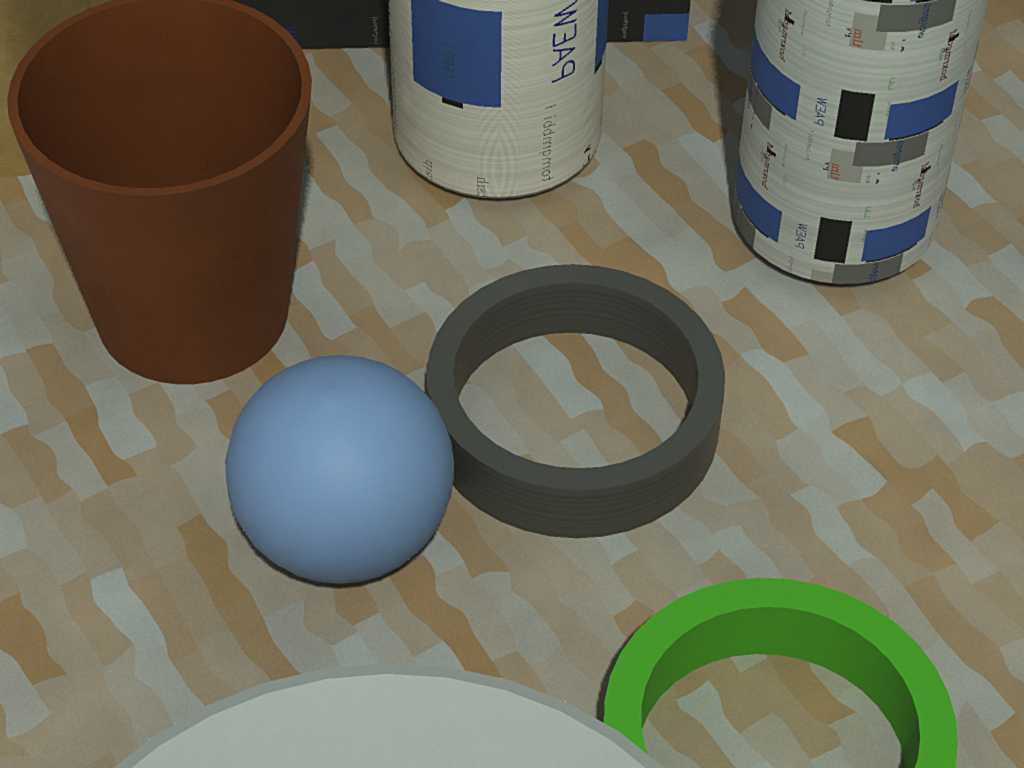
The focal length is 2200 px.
Work out which of the cup at [162, 126] and the ball at [339, 469] is closer to the camera. -> From the camera's viewpoint, the closer of the cup at [162, 126] and the ball at [339, 469] is the ball.
How far are pixel [742, 595] and the cup at [162, 126] from each other? A rough figure will do. -> The distance from pixel [742, 595] to the cup at [162, 126] is 24 cm.
What's the depth to pixel [742, 595]? A rough figure will do. -> The depth of pixel [742, 595] is 63 cm.
Where along the depth axis is pixel [458, 395], counting from the camera? A rough figure will do. -> As far as I can tell, pixel [458, 395] is 71 cm from the camera.
So how far is pixel [670, 205] from pixel [271, 211]? A rough figure will do. -> Straight-line distance, pixel [670, 205] to pixel [271, 211]: 17 cm.
camera to pixel [655, 649] distance pls
A rough figure will do. -> Looking through the camera, pixel [655, 649] is about 62 cm away.
Checking: how far is pixel [702, 300] from my camera right now? A rough figure will do. -> Pixel [702, 300] appears at a camera distance of 74 cm.
Which is further into the scene, pixel [398, 730] or pixel [271, 211]? -> Out of pixel [398, 730] and pixel [271, 211], the one further from the camera is pixel [271, 211].
